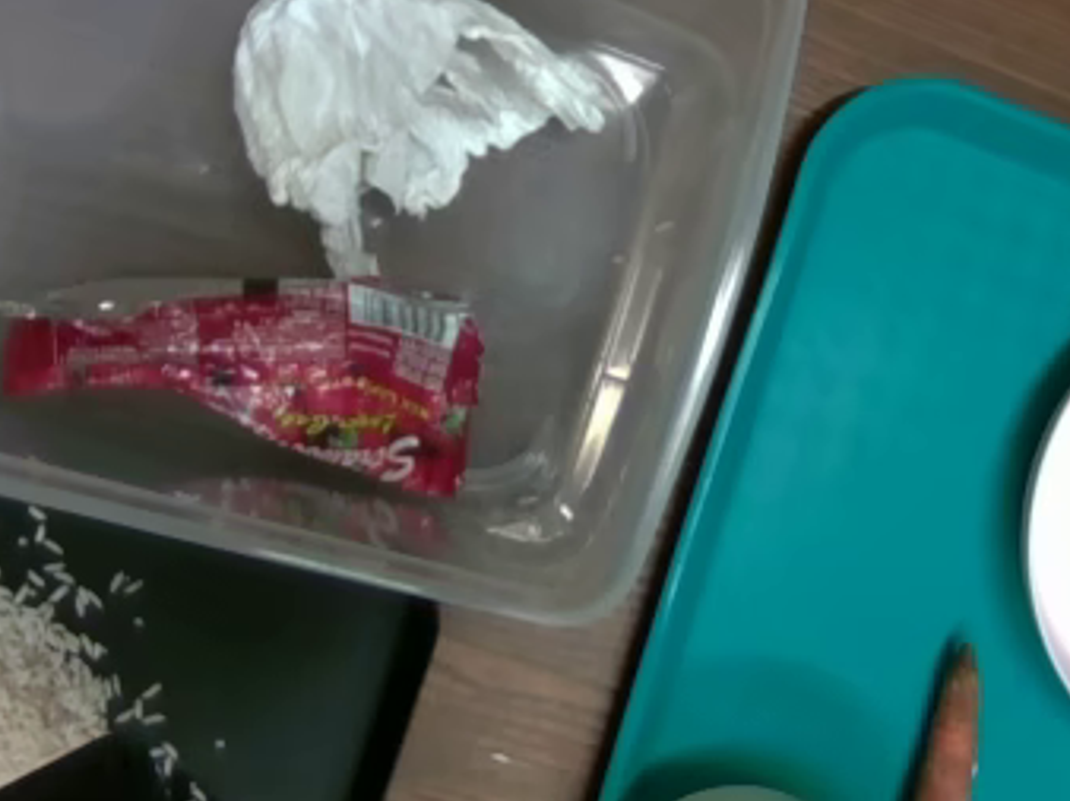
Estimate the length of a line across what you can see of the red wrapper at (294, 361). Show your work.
Actual size ≈ 12.1 cm
Edges: (46, 300), (476, 407)
Apparent size = √((476 - 46)² + (407 - 300)²) = 443 px
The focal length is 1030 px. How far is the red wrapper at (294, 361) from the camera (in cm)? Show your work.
Depth = focal length × actual size / apparent size = 1030 × 12.1 / 443 = 28.1 cm
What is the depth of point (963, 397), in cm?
37.8
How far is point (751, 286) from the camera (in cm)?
36.2
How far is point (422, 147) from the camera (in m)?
0.32
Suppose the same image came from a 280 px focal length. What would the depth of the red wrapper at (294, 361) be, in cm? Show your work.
Depth = focal length × actual size / apparent size = 280 × 12.1 / 443 = 7.6 cm
